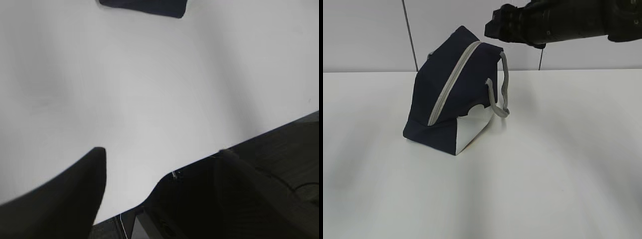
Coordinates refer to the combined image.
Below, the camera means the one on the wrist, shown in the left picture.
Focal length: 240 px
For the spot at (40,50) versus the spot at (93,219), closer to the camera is the spot at (93,219).
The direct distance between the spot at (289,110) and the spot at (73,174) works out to 41.2 cm.
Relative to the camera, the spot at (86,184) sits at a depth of 9.3 cm.
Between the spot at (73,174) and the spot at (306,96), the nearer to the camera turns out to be the spot at (73,174).
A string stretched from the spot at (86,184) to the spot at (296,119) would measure 41.1 cm.
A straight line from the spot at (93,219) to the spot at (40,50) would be 28.8 cm long.
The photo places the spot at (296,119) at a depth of 41.4 cm.
